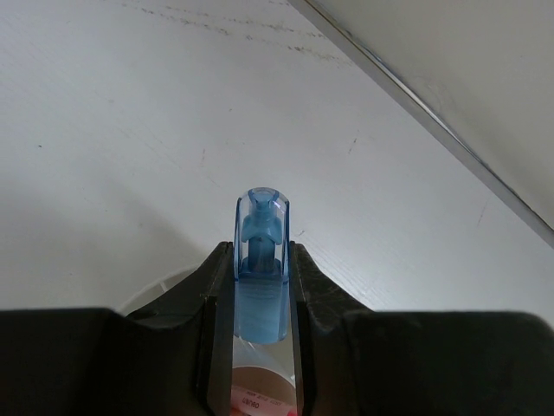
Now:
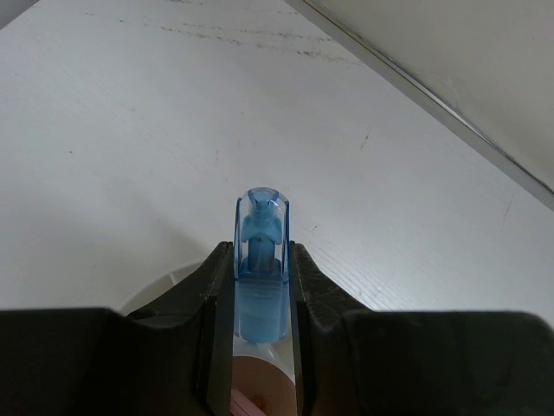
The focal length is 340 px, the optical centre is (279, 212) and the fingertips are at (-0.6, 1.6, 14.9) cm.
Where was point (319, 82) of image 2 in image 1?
[310, 81]
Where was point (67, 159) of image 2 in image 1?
[35, 153]
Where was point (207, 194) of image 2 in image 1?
[194, 195]
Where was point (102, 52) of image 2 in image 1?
[75, 33]
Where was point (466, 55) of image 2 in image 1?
[455, 63]
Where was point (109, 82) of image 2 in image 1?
[83, 69]
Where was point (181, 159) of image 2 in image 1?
[165, 157]
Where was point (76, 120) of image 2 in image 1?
[46, 111]
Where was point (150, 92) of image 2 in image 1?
[129, 82]
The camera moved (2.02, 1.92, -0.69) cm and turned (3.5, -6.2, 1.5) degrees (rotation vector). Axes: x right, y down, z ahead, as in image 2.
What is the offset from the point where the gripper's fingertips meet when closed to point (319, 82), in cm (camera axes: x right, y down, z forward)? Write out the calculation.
Match in image 1: (310, 81)
Lens distortion: small
Corrected for the turn = (310, 81) rotated by (-3.5, 6.2, -1.5) degrees = (343, 101)
Parallax in x = 343 - 319 = 24 px
Pixels from centre = 343 - 279 = 64 px
Depth = (focal length * move right - pixels from centre * move ahead) / parallax = (340 * 2.02 - 64 * (-0.69)) / 24 = (686.8 - (-44.16)) / 24 = 730.96 / 24 = 30.5 cm
Right of the camera = (x - centre x) * depth / focal length = (319 - 279) * 30.5 / 340 = 3.6 cm
Down from the camera = (y - centre y) * depth / focal length = (82 - 212) * 30.5 / 340 = -11.7 cm
From the fingertips = (right, down, depth) - fingertips = (3.6, -11.7, 30.5) - (-0.6, 1.6, 14.9) = (4.2, -13.3, 15.6) cm
Between the fingers? no
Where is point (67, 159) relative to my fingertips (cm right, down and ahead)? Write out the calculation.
Match in image 1: (35, 153)
Lens distortion: small
Corrected for the turn = (35, 153) rotated by (-3.5, 6.2, -1.5) degrees = (87, 183)
Parallax in y = 183 - 159 = 24 px
Pixels from centre = 183 - 212 = -29 px
Depth = (focal length * move down - pixels from centre * move ahead) / parallax = (340 * 1.92 - (-29) * (-0.69)) / 24 = (652.8 - 20.01) / 24 = 632.79 / 24 = 26.4 cm
Right of the camera: about -16.7 cm
Down from the camera: about -4.2 cm
From the fingertips = (right, down, depth) - fingertips = (-16.7, -4.2, 26.4) - (-0.6, 1.6, 14.9) = (-16.1, -5.8, 11.5) cm
Between the fingers? no
